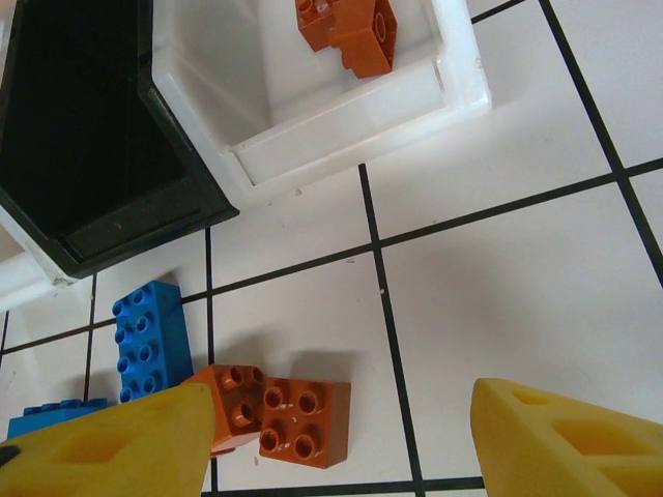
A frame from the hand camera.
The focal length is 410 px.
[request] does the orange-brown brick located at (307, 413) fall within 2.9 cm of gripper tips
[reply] no
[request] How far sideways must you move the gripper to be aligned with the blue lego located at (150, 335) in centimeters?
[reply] left by 9.7
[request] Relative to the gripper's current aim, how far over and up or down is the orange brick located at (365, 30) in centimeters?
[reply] right by 1.3; up by 8.0
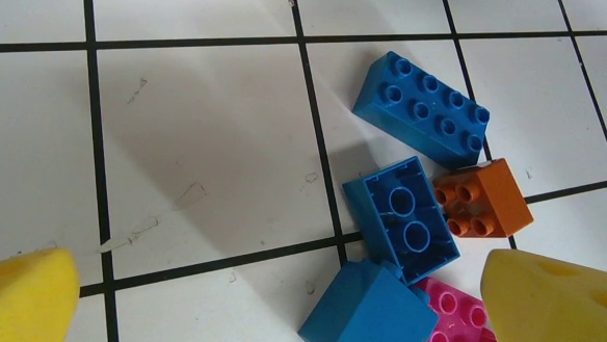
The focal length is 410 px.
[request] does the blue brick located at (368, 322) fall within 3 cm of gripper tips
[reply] no
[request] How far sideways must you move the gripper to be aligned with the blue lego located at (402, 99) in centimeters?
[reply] right by 6.0
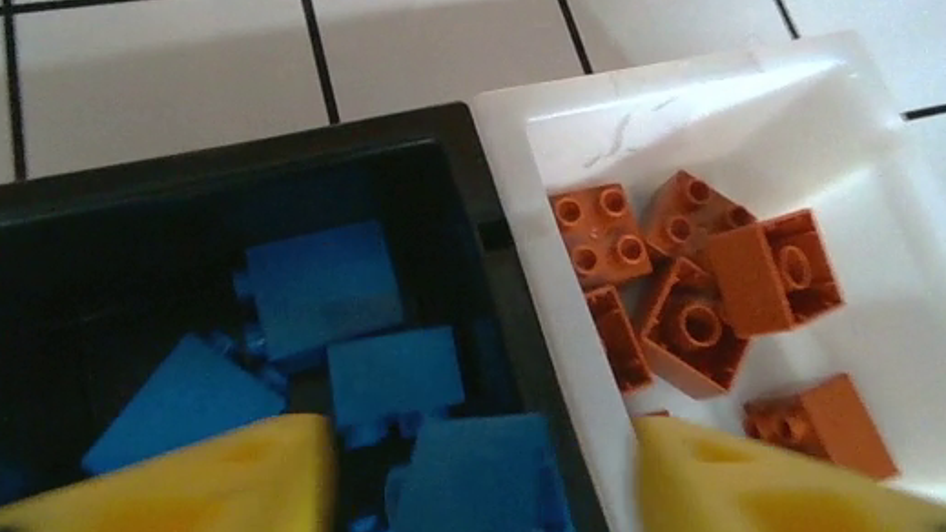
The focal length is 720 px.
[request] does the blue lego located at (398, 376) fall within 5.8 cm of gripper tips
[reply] no
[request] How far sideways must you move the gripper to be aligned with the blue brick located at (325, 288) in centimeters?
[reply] left by 4.0
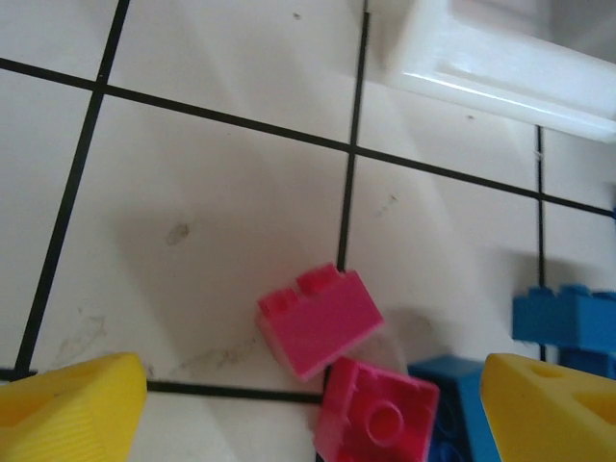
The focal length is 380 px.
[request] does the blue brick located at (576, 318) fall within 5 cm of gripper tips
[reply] no
